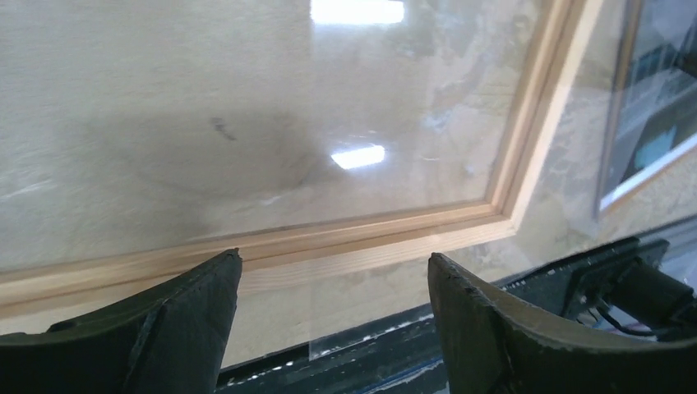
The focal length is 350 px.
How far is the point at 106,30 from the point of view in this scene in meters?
0.113

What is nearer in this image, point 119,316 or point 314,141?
point 119,316

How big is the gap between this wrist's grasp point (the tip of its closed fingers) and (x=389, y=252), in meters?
0.053

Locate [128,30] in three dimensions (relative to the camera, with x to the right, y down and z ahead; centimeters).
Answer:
(-7.5, -5.6, 11.5)

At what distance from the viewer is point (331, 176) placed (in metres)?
0.177

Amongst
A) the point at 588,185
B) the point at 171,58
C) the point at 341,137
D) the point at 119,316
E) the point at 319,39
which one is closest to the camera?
the point at 119,316

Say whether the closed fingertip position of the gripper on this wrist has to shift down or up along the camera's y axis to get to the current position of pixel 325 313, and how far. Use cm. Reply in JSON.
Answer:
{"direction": "down", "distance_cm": 4.6}

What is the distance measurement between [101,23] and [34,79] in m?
0.027

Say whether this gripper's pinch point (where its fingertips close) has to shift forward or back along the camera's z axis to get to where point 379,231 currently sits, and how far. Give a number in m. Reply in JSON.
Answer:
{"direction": "forward", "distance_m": 0.052}

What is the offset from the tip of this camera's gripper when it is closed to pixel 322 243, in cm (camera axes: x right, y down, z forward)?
(-0.9, -0.1, 3.8)

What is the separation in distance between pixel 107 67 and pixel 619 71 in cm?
30.3

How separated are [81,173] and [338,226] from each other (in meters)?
0.114

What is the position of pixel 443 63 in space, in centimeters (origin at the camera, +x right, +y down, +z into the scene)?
(4.5, -6.9, 17.9)

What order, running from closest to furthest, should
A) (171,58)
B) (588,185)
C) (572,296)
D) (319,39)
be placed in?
(171,58), (319,39), (588,185), (572,296)

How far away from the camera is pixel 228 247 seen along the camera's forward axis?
0.166 meters

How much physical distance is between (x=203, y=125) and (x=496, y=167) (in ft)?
0.586

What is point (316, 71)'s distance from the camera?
0.150 m

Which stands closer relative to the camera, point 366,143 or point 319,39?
point 319,39

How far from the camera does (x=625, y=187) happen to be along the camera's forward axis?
33.1 cm

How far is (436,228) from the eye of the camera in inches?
8.37

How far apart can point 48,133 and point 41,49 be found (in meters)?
0.027

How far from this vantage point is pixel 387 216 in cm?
20.7

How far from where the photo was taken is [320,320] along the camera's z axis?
0.724 feet

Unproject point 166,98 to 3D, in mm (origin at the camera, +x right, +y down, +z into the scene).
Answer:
(-69, -37, 129)

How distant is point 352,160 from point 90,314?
0.124 metres

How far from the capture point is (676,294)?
1.224 feet

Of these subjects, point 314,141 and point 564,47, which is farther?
point 564,47
